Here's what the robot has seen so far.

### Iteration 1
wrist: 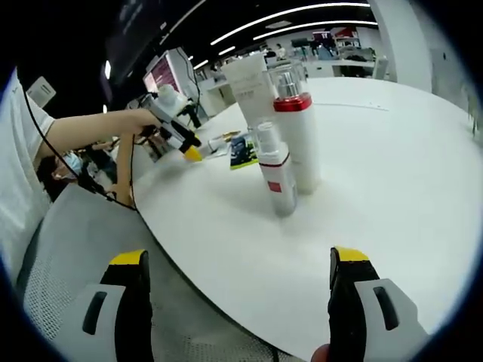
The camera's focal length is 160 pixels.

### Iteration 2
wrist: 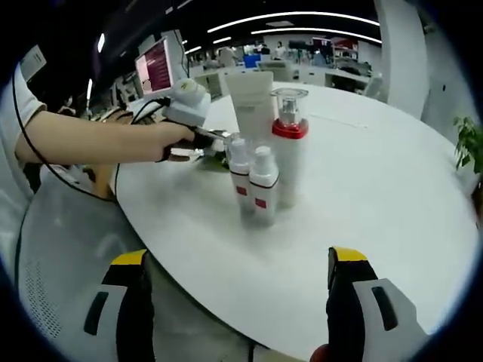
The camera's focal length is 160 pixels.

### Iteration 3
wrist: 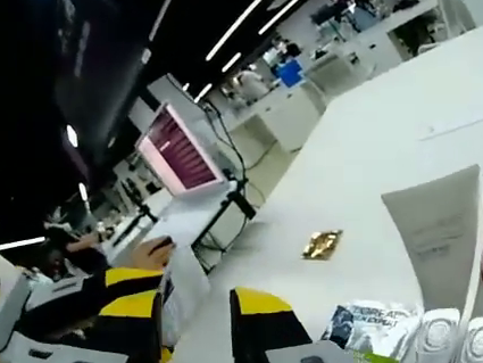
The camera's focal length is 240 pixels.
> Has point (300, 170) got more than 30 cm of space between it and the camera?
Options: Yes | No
Yes
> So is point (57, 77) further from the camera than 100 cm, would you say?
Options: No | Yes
No
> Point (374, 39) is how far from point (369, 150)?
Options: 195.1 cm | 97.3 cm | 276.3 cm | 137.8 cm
195.1 cm
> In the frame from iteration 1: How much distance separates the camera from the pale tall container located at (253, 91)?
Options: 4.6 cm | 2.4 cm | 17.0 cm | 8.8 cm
17.0 cm
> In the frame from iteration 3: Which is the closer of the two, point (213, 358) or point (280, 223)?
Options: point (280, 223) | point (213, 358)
point (213, 358)
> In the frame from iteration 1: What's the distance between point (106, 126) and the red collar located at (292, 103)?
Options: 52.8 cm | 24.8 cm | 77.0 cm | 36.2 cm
36.2 cm
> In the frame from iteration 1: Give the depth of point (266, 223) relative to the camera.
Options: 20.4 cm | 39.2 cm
20.4 cm
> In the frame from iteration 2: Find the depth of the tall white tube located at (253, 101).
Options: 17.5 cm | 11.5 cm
17.5 cm
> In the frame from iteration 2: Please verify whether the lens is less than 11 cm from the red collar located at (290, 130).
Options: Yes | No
No
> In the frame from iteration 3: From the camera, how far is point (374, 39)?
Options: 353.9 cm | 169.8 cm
169.8 cm
